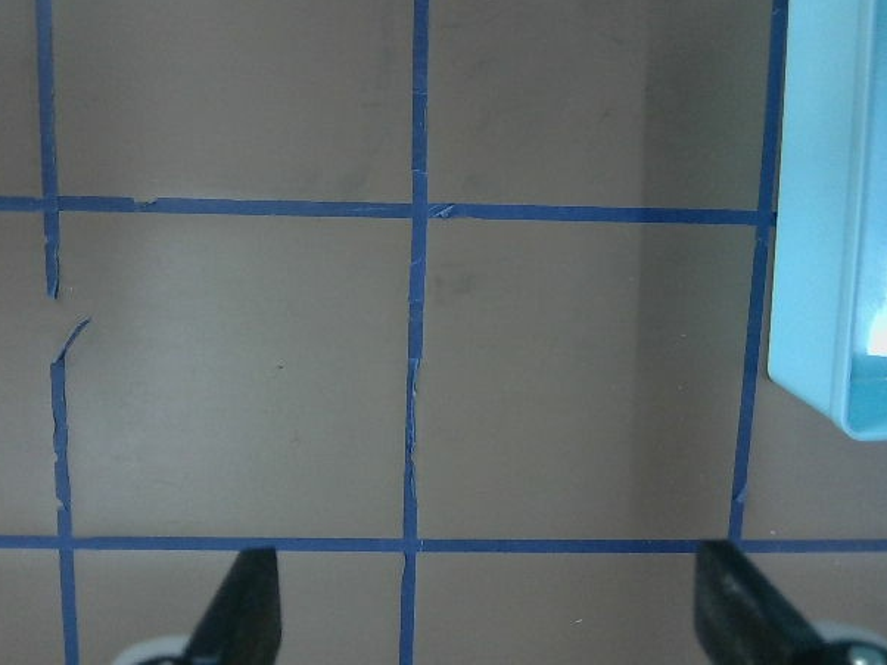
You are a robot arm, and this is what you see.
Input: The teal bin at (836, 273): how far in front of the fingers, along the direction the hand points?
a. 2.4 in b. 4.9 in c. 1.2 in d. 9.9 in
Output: d. 9.9 in
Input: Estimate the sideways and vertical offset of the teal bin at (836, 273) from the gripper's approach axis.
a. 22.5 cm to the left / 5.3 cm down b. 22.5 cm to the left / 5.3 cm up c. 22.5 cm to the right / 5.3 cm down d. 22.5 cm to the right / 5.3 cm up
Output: d. 22.5 cm to the right / 5.3 cm up
